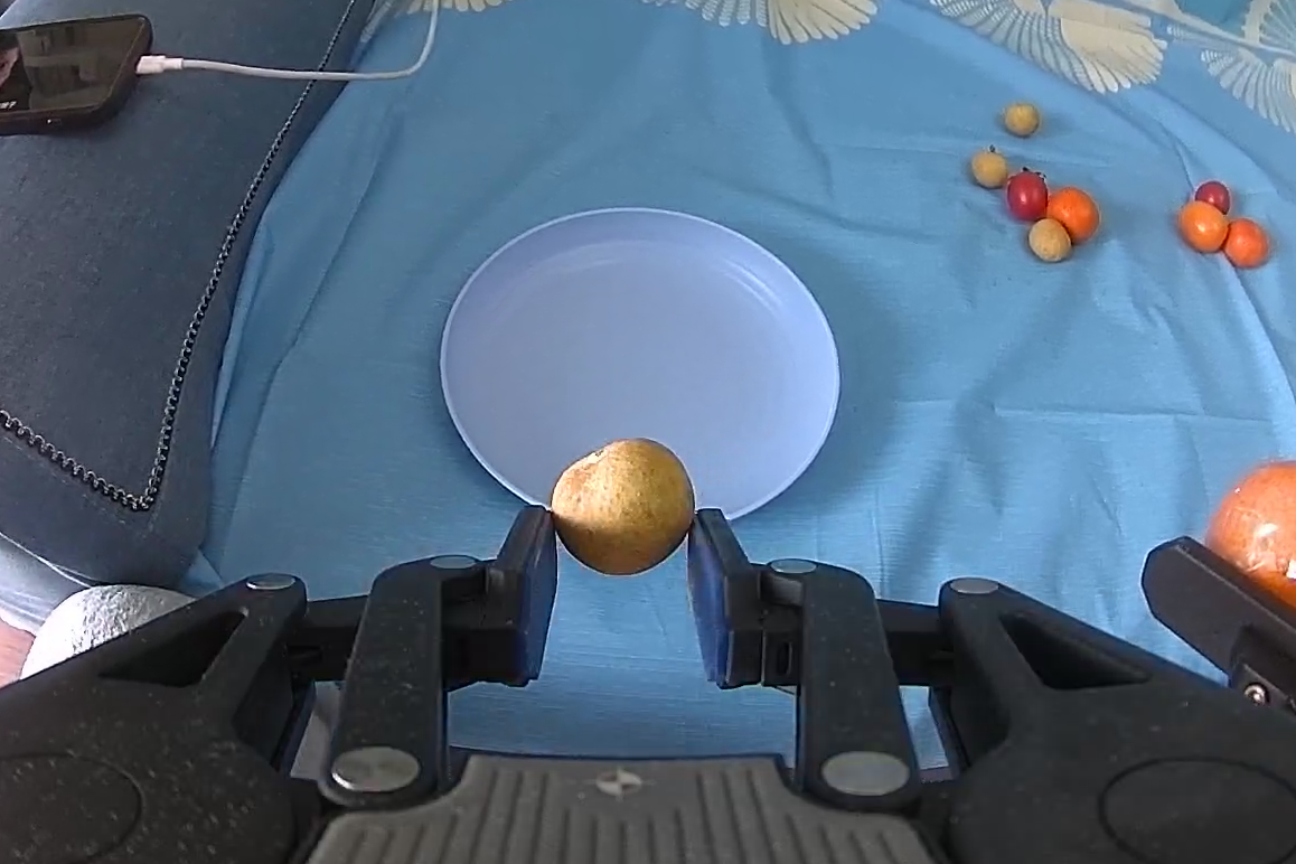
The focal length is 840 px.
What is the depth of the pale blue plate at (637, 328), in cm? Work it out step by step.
Physical size ≈ 19.8 cm
Opposite edges: (440, 345), (838, 373)
Size in the image = √((838 − 440)² + (373 − 345)²) = 399 px
Depth = focal length × physical size / size in the image = 840 × 19.8 / 399 = 41.7 cm
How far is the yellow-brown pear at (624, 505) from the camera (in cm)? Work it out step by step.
Physical size ≈ 2.1 cm
Opposite edges: (592, 452), (659, 564)
Size in the image = √((659 − 592)² + (564 − 452)²) = 131 px
Depth = focal length × physical size / size in the image = 840 × 2.1 / 131 = 13.5 cm
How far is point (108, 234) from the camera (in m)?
0.317
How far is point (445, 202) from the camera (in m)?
0.496
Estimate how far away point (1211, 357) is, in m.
0.444
